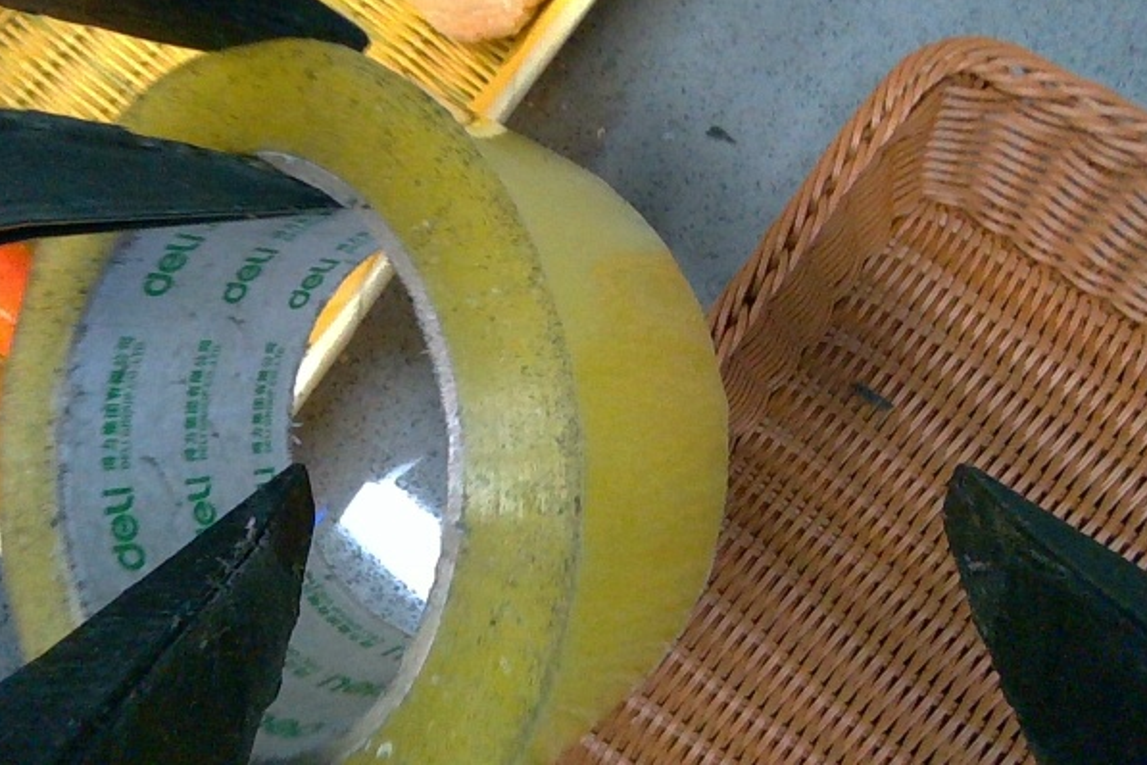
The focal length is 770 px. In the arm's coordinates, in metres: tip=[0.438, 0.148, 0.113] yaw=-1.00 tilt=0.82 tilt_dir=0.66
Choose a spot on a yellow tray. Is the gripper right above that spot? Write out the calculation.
Yellow tray: at (0, 58)
Spot straight below the gripper: (610, 484)
Offset right in the picture: about -0.299 m
Offset up in the picture: about 0.217 m
Picture right, in the arm's axes = (cos(yaw), sin(yaw)) = (cos(-1.00), sin(-1.00)) = (0.540, -0.841)
Picture up, in the arm's axes = (-sin(yaw), cos(yaw)) = (0.841, 0.540)
Move = offset right * picture right + offset up * picture up = -0.299 * (0.540, -0.841) + 0.217 * (0.841, 0.540) = (0.021, 0.369) m
Target = tip + move = (0.438, 0.148) + (0.021, 0.369) = (0.459, 0.517) m
Length of the move = sqrt(0.021^2 + 0.369^2) = 0.370 m
Lined up (within 0.02 m)? 0.370 >= 0.02, so no
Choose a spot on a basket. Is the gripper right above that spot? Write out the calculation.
Basket: at (948, 304)
Spot straight below the gripper: (610, 484)
Offset right in the picture: about 0.130 m
Offset up in the picture: about 0.083 m
Picture right, in the arm's axes = (cos(yaw), sin(yaw)) = (cos(-1.00), sin(-1.00)) = (0.540, -0.841)
Picture up, in the arm's axes = (-sin(yaw), cos(yaw)) = (0.841, 0.540)
Move = offset right * picture right + offset up * picture up = 0.130 * (0.540, -0.841) + 0.083 * (0.841, 0.540) = (0.140, -0.065) m
Target = tip + move = (0.438, 0.148) + (0.140, -0.065) = (0.578, 0.083) m
Length of the move = sqrt(0.140^2 + (-0.065)^2) = 0.154 m
Lined up (within 0.02 m)? 0.154 >= 0.02, so no
